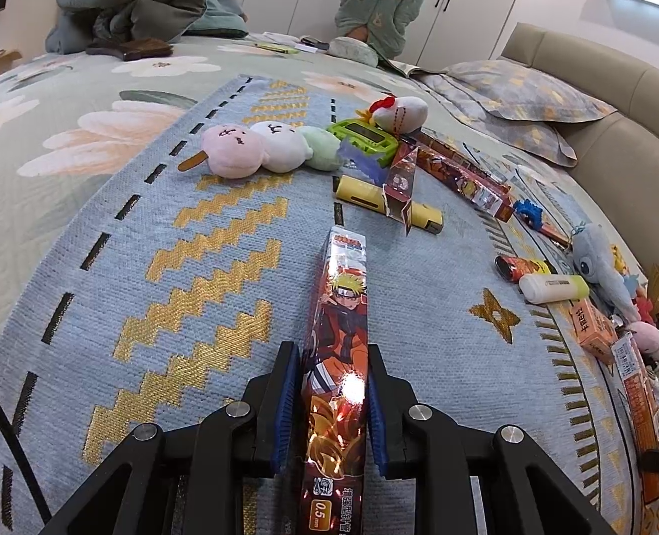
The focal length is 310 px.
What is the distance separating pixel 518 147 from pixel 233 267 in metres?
0.881

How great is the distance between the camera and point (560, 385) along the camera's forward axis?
5.55 inches

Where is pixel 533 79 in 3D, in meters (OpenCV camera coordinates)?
(0.655, -0.610, 0.686)

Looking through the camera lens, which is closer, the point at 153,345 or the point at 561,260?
the point at 153,345

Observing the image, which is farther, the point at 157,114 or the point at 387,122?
the point at 387,122

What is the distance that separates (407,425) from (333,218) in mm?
137

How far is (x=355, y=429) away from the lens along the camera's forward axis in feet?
0.277

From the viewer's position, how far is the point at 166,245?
13.4 cm

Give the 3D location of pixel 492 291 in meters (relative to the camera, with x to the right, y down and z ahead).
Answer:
(0.109, 0.016, 0.185)

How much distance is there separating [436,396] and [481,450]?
0.057 metres

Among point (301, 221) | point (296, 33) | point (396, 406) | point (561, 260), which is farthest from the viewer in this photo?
point (296, 33)

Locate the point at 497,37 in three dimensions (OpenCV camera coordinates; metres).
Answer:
(1.183, -1.624, 1.461)

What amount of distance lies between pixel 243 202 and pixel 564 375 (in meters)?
0.232

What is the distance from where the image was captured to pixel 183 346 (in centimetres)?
10.4

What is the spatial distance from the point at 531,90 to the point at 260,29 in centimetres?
169.2

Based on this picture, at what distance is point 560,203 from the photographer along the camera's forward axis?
1.479ft

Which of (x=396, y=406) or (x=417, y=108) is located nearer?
(x=396, y=406)

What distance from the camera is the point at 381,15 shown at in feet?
3.992

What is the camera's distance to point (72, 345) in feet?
0.279

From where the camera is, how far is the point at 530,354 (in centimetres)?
15.3

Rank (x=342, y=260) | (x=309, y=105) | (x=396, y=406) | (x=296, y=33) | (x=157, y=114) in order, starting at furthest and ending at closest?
(x=296, y=33) > (x=309, y=105) > (x=157, y=114) > (x=342, y=260) > (x=396, y=406)

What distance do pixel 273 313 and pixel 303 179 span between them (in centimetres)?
11.7

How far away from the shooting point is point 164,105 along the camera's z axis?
257mm
